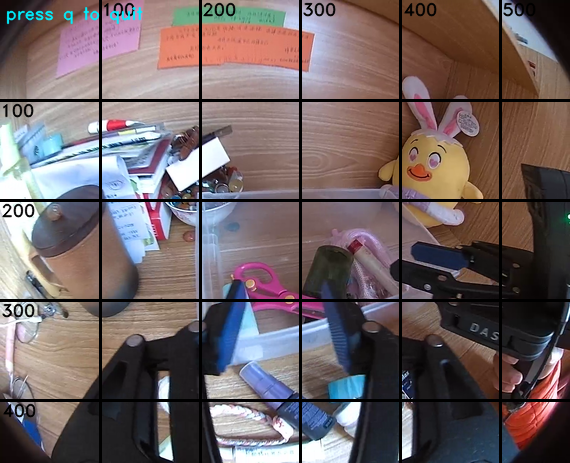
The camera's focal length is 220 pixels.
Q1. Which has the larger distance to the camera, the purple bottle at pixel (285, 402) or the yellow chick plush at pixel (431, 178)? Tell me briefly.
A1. The yellow chick plush is more distant.

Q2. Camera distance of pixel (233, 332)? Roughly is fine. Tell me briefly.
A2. The depth is 8 cm.

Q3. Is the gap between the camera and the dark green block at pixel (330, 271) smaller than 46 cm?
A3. Yes

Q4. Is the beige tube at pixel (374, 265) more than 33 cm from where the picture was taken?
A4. No

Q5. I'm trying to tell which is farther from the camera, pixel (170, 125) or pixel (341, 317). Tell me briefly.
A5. Pixel (170, 125) is further away.

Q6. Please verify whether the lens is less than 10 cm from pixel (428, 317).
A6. No

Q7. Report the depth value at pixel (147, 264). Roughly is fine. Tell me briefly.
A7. Maybe 23 cm.

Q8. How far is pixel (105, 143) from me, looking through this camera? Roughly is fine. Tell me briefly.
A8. I'd estimate 15 cm.

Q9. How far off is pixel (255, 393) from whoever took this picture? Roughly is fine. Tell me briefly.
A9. That's 15 cm.

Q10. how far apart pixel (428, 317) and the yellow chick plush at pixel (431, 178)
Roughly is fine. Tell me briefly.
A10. 21 cm or so.

